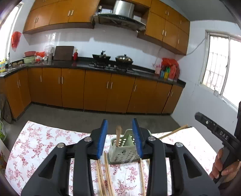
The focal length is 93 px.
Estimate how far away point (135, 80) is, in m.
1.395
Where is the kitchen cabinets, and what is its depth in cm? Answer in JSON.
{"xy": [96, 93], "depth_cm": 137.3}
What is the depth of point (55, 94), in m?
1.231
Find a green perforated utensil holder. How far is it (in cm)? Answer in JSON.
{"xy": [125, 152], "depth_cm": 24.6}
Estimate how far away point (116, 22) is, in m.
1.164
